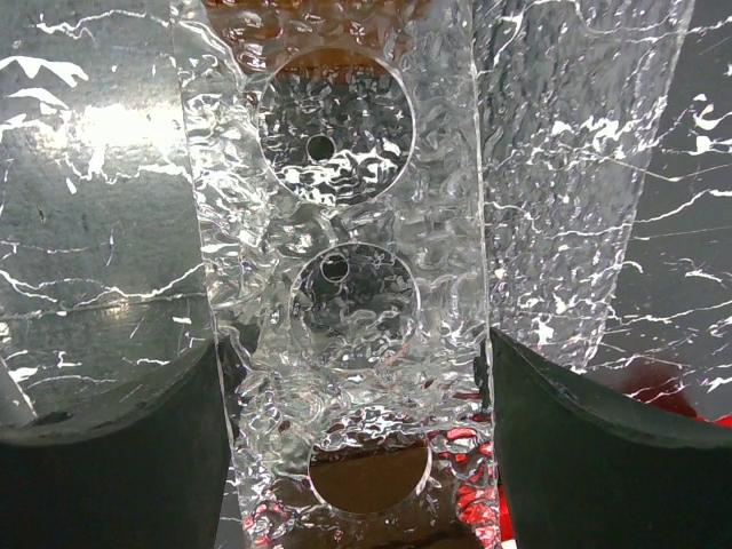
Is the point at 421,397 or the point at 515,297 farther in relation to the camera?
the point at 515,297

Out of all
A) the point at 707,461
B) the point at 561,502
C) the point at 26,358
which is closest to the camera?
the point at 707,461

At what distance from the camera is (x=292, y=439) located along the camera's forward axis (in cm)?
12.8

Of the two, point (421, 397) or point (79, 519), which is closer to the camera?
point (79, 519)

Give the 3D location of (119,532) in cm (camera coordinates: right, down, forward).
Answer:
(-4.0, 4.0, 7.1)

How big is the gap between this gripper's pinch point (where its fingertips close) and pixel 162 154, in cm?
11.7

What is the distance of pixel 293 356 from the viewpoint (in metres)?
0.127

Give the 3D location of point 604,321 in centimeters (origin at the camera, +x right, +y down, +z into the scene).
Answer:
(14.1, 2.6, 26.8)

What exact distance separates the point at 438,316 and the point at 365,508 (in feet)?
0.198

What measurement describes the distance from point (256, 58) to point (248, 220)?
0.042m

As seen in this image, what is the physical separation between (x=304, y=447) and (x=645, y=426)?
0.296 feet

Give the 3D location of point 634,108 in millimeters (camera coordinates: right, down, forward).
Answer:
(123, -80, 207)

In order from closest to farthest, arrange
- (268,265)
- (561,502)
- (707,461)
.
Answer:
(707,461) → (561,502) → (268,265)

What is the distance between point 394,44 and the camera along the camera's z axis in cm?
12.0

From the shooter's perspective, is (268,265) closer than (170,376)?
No

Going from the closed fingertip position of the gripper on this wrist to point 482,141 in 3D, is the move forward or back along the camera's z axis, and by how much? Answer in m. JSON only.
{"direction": "forward", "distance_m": 0.054}

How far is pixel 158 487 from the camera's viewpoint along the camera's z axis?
8.0 cm

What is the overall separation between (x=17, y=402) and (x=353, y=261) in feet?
0.730

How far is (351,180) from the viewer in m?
0.124

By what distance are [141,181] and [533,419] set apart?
17.8 centimetres

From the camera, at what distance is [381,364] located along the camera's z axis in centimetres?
13.1

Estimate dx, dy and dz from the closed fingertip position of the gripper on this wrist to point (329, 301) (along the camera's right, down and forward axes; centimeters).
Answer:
(-1.0, -1.3, -2.2)

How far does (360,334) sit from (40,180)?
15.6cm

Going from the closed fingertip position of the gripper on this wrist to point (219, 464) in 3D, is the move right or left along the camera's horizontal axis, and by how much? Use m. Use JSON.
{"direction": "left", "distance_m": 0.036}

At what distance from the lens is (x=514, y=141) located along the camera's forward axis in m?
0.206

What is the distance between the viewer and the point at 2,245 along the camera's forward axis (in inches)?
7.64

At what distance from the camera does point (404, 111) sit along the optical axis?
123 millimetres
